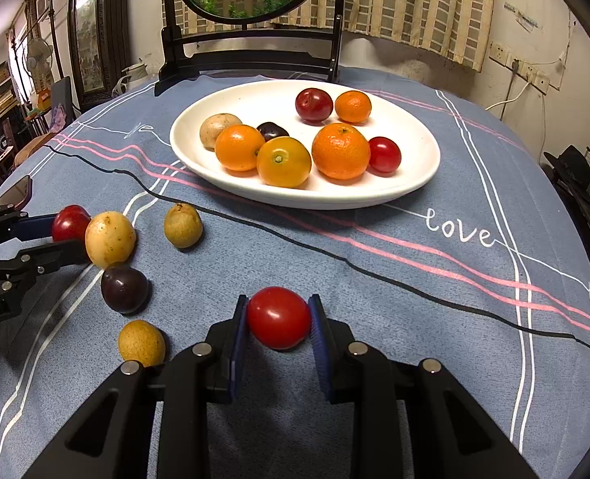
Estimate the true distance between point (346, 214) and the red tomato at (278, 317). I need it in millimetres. roughly 96 millimetres
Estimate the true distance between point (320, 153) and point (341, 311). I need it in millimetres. roughly 111 millimetres
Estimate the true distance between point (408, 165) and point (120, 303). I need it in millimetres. roughly 240 millimetres
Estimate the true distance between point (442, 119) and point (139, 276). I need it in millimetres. roughly 413 millimetres
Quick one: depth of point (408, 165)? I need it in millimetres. roughly 200 millimetres
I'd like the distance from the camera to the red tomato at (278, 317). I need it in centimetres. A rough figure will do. roughly 10 centimetres
